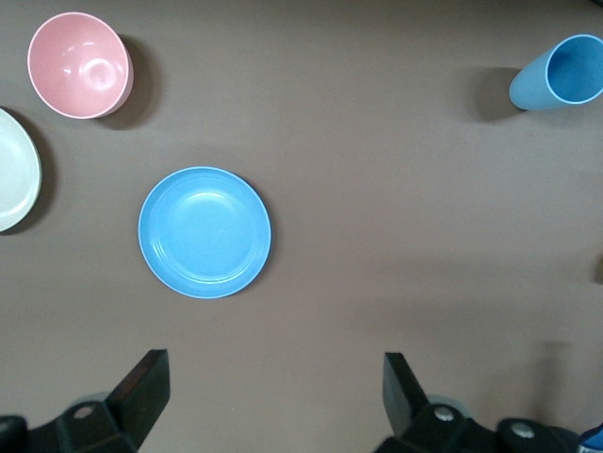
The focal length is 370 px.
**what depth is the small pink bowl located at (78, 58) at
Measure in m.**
~0.519 meters

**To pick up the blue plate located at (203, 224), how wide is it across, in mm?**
~198 millimeters

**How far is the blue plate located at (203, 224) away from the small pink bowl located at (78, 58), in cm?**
~29.5 centimeters

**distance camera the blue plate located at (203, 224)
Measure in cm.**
~55.7 centimeters

